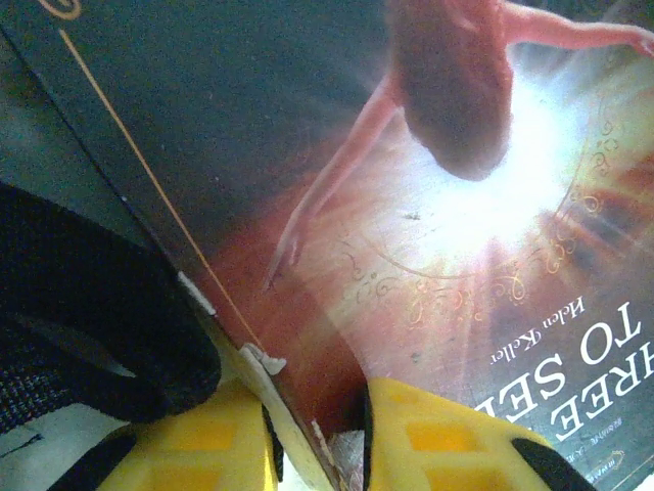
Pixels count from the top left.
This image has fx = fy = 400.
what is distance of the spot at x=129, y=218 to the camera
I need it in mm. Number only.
70

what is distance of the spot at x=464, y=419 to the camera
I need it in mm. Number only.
71

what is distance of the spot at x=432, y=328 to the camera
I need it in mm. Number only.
92

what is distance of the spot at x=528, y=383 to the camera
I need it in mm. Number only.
108

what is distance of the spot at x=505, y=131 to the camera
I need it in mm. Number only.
86

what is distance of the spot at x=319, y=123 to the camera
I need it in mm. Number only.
71

